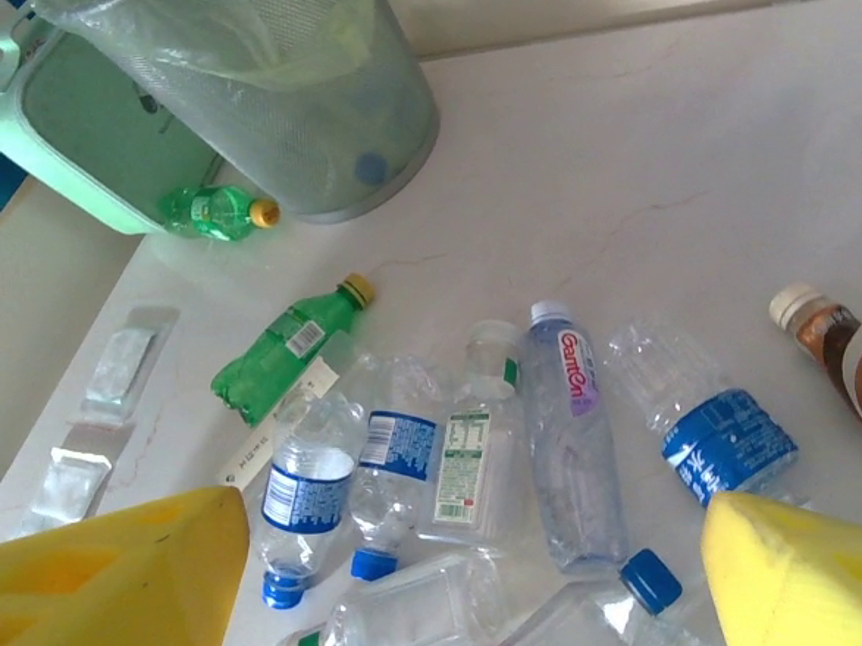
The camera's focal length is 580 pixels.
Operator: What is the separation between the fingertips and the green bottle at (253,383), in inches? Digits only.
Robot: 16.6
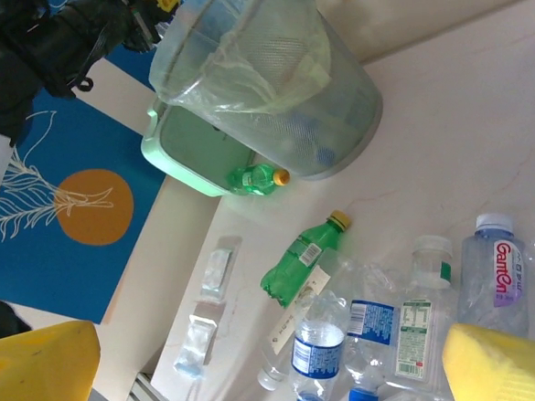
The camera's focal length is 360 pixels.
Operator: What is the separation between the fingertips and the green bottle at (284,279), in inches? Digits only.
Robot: 16.5
